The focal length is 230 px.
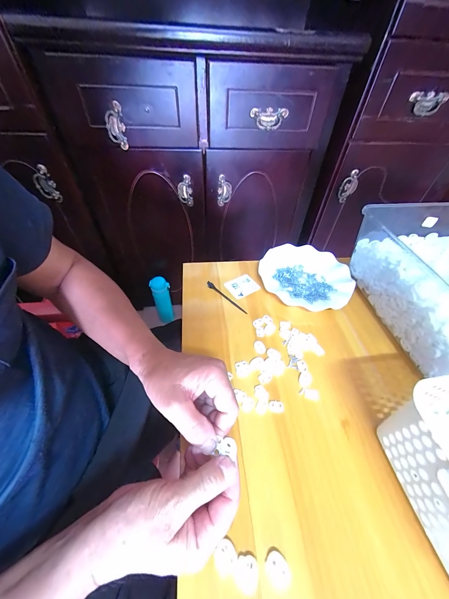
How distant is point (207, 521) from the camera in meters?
0.199

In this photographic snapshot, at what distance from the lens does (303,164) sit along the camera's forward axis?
63.7cm

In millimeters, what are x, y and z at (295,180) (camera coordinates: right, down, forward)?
(208, -343, 665)

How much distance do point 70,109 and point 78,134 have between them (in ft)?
0.147

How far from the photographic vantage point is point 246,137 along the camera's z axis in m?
0.574

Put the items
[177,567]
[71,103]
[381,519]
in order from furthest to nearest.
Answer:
[71,103], [381,519], [177,567]

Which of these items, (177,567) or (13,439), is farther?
(13,439)

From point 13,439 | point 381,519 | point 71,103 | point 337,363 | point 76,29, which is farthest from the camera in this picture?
point 71,103

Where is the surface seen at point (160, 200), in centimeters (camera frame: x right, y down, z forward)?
(-18.6, -29.0, 67.9)

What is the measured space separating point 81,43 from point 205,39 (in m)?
0.233

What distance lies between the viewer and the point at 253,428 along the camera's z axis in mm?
301

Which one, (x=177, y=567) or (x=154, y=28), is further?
(x=154, y=28)

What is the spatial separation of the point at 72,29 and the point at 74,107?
12.1 cm

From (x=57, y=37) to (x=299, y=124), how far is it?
50.9 centimetres

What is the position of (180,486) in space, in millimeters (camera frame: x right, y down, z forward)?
(-36, 155, 194)

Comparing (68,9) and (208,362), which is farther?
(68,9)

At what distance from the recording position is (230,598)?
0.211 m

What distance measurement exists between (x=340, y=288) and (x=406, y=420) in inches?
10.45

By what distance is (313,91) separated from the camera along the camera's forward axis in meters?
0.514

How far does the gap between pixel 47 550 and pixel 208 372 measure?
0.605 feet

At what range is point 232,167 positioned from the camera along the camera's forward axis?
632 millimetres

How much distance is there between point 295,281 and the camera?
476 millimetres

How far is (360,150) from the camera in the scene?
1.929ft
